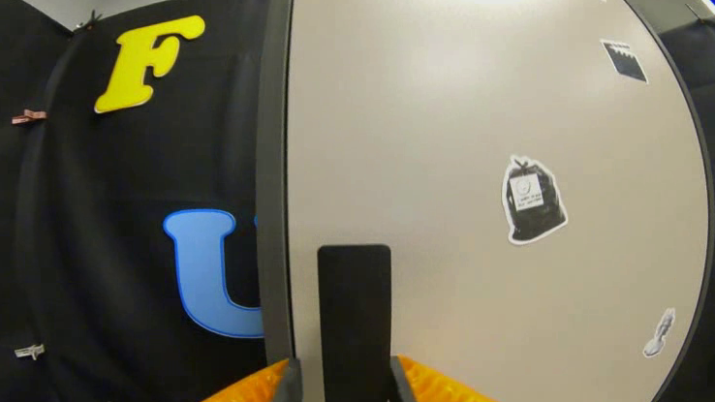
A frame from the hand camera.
What is the direct line distance between the spot at (122, 140) and the spot at (98, 312)? Give it in cm.
Answer: 45
Which of these two is further from the camera: the spot at (429, 232), the spot at (122, 140)?
Answer: spot at (122, 140)
Estimate the distance that separates the spot at (433, 53) and the spot at (147, 182). Give it in cm.
Answer: 63
Need to know the nearer one: the spot at (430, 184) or the spot at (147, 182).
Answer: spot at (430, 184)
Tell me the distance between the camera and the spot at (433, 53). Give it in cm.
Answer: 17
Depth reading at the spot at (98, 312)? Give it in cm.
Answer: 50
dist the spot at (429, 232) to the spot at (404, 343)? Give it in cm.
Answer: 7
Tell me how far into the scene the spot at (404, 343) sits, measured from the camera. Give it in cm.
Answer: 15
